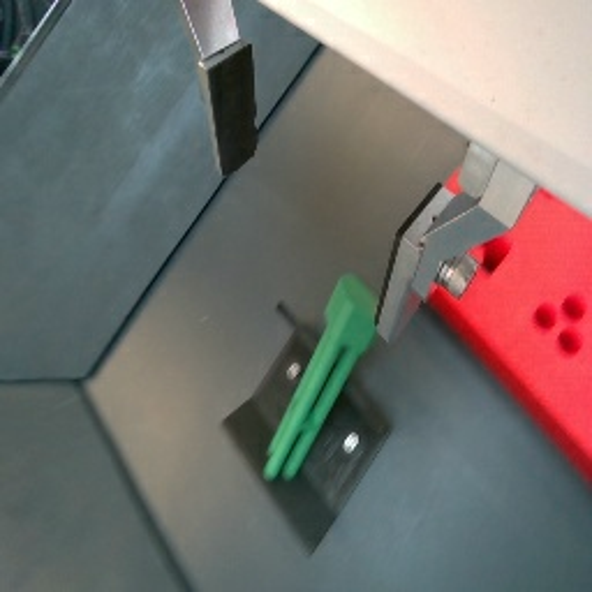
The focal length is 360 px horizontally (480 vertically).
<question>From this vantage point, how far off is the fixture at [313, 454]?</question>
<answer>About 34.4 centimeters</answer>
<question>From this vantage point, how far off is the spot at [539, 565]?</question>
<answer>About 28.6 centimeters</answer>
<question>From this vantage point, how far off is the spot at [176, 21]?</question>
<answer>About 39.3 centimeters</answer>
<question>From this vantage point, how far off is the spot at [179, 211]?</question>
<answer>About 43.0 centimeters</answer>
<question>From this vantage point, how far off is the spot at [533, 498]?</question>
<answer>About 29.5 centimeters</answer>
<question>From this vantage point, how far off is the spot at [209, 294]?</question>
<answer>About 41.8 centimeters</answer>
